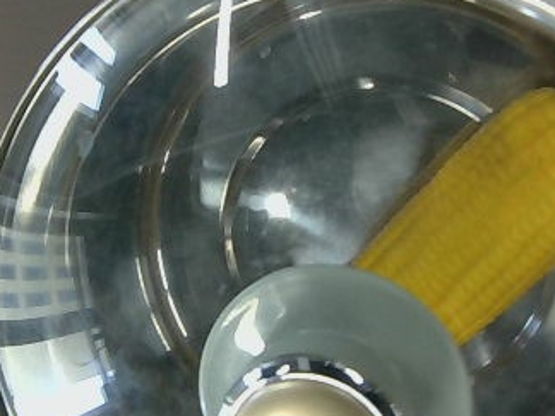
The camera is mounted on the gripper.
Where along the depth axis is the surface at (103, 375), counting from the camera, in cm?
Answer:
28.6 cm
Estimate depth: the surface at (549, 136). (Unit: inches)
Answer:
9.5 in
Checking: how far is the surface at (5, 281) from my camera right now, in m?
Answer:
0.259 m
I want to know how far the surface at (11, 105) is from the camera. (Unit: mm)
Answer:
394 mm
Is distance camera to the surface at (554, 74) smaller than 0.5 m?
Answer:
yes
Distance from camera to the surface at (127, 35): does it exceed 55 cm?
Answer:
no
